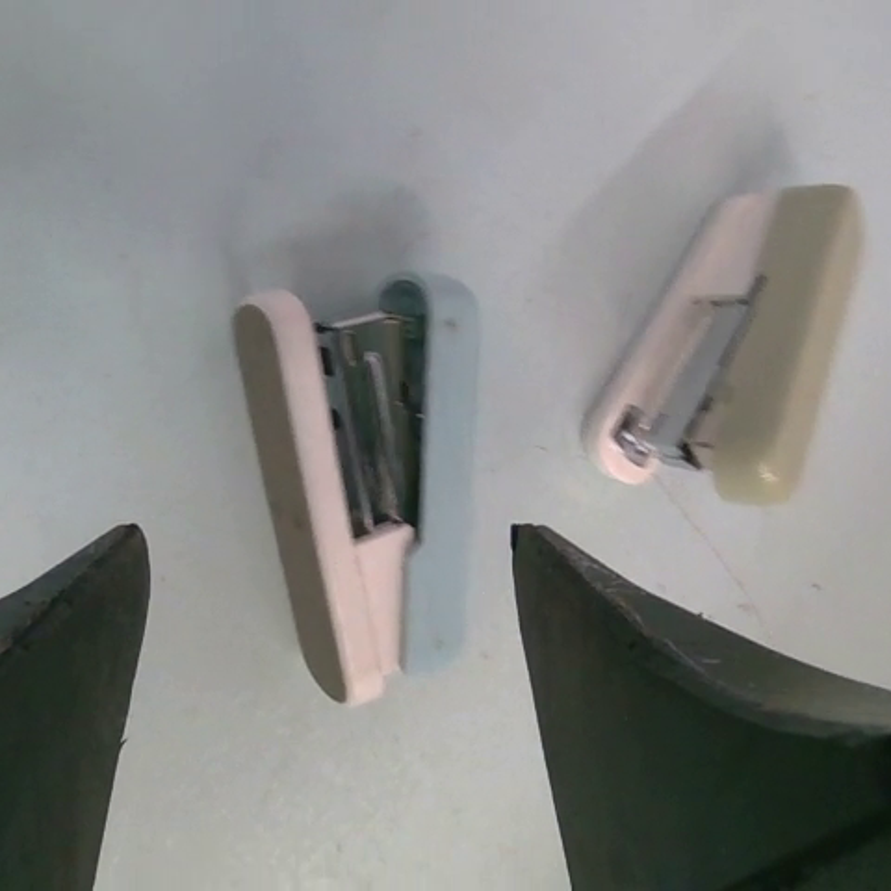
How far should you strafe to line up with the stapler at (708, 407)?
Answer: Something like 10.5 centimeters right.
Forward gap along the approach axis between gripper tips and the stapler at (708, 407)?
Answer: Approx. 6.9 centimeters.
